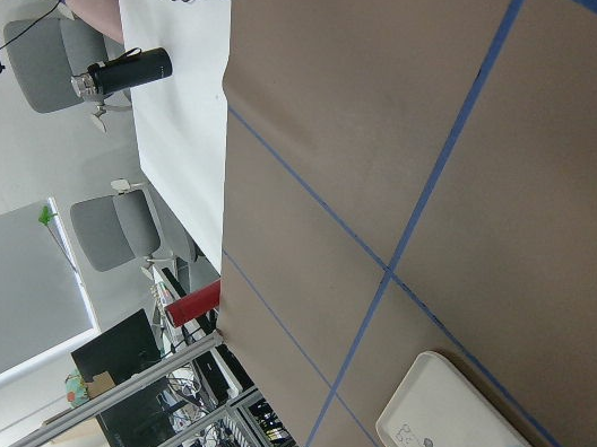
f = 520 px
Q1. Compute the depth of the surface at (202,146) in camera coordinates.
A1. Around 1306mm

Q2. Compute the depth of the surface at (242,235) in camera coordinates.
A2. Around 1054mm

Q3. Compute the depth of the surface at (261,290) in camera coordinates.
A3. Around 1097mm

